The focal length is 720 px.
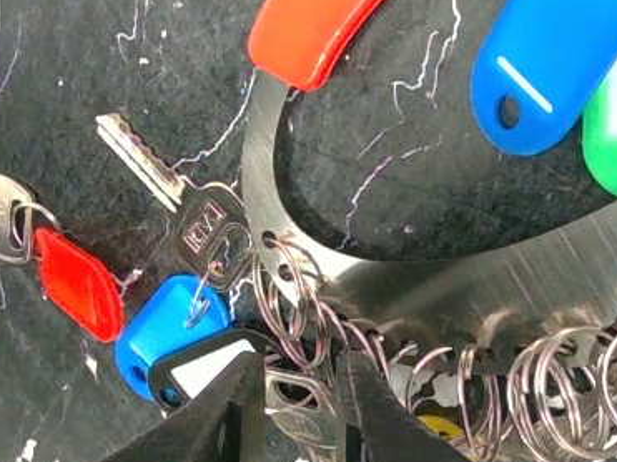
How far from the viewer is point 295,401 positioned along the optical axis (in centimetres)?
17.3

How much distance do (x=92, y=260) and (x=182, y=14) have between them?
0.210 ft

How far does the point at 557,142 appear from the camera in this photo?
125 millimetres

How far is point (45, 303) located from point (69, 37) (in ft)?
0.265

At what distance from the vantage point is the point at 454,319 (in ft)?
0.471

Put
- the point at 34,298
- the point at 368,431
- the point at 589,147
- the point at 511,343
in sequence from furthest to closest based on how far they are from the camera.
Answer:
the point at 34,298, the point at 511,343, the point at 589,147, the point at 368,431

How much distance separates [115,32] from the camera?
0.172m

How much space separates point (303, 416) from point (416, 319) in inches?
1.68

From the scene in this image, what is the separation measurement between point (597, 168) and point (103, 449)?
0.567ft

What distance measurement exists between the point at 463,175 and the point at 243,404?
0.059 meters

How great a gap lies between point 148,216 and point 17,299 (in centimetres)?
6.9

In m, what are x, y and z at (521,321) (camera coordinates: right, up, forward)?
(0.041, -0.017, 0.136)

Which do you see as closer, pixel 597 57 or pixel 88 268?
pixel 597 57

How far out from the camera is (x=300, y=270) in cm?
16.0

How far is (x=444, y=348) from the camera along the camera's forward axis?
0.479 ft

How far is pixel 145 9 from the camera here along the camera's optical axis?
0.543ft

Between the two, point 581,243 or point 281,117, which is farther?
point 281,117

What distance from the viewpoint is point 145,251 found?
0.616ft

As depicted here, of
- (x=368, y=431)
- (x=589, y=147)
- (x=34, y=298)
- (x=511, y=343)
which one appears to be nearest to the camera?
(x=368, y=431)

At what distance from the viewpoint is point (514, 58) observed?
0.388 ft

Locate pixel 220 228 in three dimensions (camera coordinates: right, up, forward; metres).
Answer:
(-0.020, 0.000, 0.169)

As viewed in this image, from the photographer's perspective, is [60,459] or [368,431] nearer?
[368,431]

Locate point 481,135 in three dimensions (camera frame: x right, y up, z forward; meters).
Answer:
(0.032, 0.017, 0.132)
